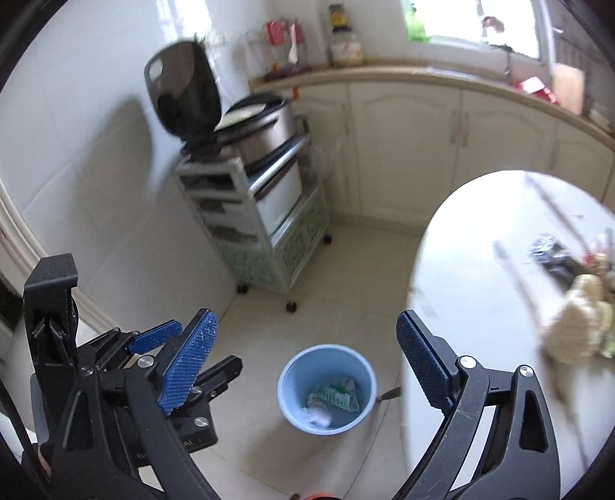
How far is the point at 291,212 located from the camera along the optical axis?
0.84m

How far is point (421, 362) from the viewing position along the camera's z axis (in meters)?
0.08

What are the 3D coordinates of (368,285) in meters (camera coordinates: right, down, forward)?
(0.254, 0.144, 0.928)

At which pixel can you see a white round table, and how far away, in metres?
[481,289], 0.153 metres

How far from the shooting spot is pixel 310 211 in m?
0.91

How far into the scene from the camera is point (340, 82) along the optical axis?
70.2 centimetres

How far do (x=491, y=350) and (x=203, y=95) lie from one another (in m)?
0.62

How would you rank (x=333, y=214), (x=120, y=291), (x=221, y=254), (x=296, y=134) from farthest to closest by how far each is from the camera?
(x=333, y=214), (x=221, y=254), (x=296, y=134), (x=120, y=291)

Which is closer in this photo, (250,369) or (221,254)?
(250,369)

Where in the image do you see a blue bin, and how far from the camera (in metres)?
(327, 389), 0.604 metres

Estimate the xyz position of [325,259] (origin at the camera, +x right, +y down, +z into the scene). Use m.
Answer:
(0.095, 0.044, 1.071)

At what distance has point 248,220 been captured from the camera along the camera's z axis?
0.69 metres

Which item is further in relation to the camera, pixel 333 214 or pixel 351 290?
pixel 333 214

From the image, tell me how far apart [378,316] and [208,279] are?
2.192 ft

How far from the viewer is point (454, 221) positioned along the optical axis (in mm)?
210

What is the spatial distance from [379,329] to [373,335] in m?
0.04

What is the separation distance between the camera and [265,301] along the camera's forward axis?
979 mm

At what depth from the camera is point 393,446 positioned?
1.599 feet

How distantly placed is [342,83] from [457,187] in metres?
0.59
